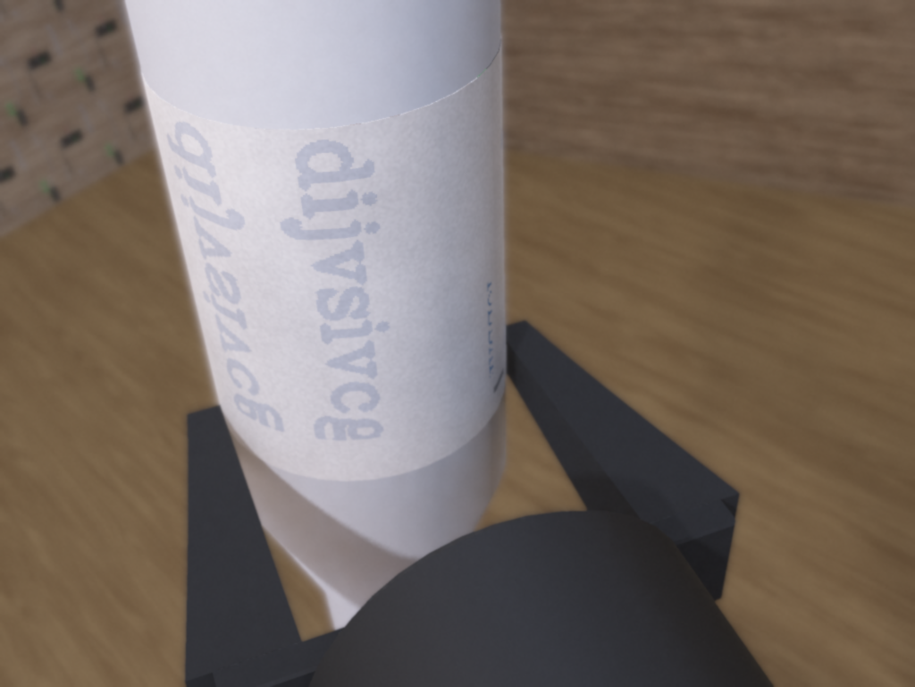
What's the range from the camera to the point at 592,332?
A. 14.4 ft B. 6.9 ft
B
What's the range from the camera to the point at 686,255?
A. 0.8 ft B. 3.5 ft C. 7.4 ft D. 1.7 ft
C
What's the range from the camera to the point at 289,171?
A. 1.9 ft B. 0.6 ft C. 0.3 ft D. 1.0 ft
B
